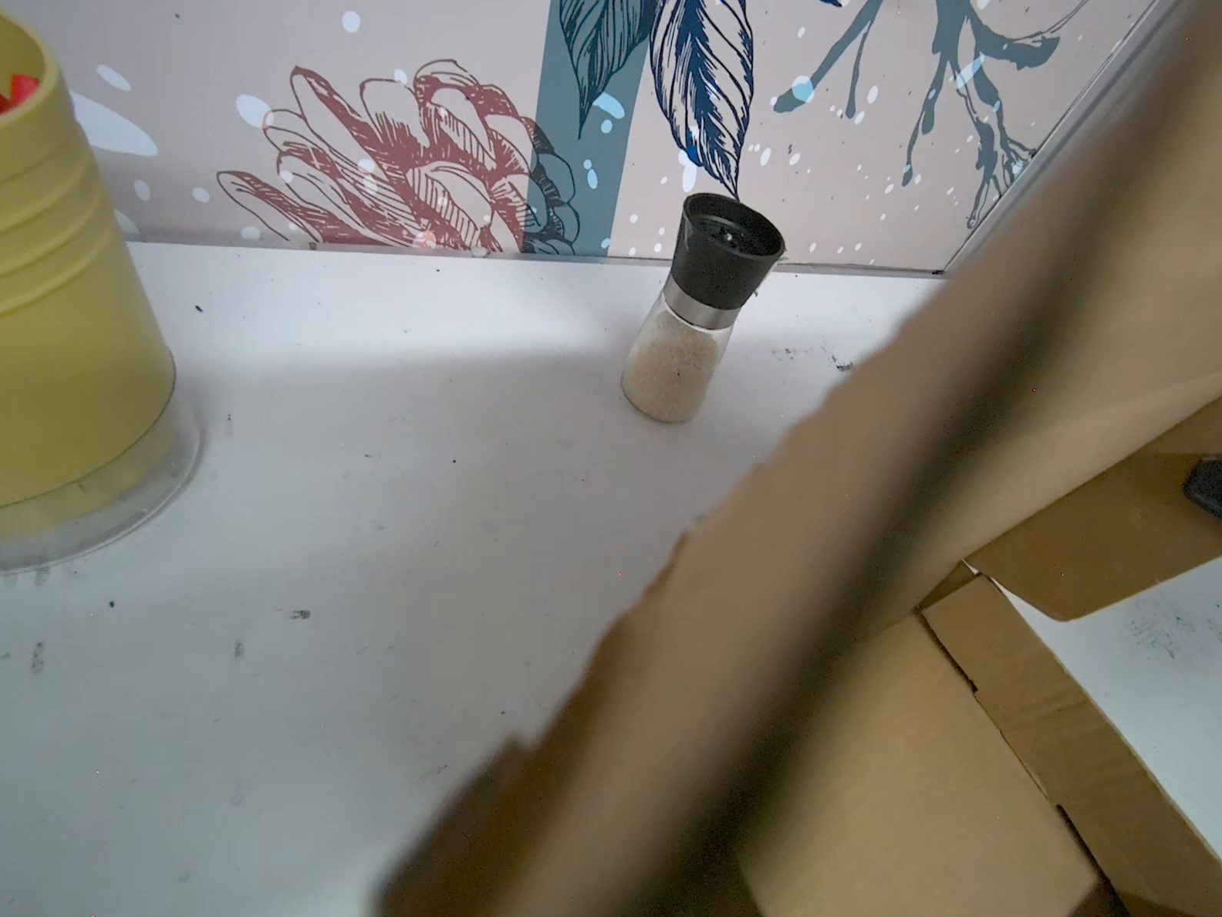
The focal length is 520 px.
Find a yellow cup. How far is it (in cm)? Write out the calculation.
Pixel: (39, 432)
Opposite edges: (42, 43), (42, 562)
Apparent size = 562 − 43 = 519 px
Real size ≈ 17.0 cm
Distance = focal length × real size / apparent size = 520 × 17.0 / 519 = 17.0 cm
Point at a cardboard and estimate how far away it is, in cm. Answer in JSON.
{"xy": [1130, 522], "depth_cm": 22.6}
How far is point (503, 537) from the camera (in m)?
0.279
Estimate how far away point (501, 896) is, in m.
0.192
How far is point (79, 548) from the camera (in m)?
0.212
